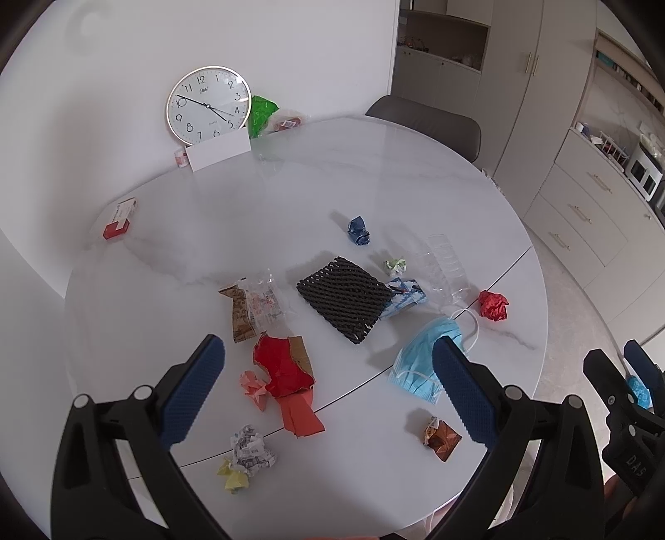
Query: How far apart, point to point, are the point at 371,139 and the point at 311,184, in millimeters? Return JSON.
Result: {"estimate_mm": 322}
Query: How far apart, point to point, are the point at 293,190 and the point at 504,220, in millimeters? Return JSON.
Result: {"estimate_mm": 554}
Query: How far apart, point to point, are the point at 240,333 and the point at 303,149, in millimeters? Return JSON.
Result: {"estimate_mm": 578}
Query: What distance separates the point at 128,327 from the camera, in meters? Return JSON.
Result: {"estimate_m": 0.374}
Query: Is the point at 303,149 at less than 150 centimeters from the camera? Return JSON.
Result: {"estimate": true}
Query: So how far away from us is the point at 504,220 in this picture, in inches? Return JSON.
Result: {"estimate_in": 21.8}
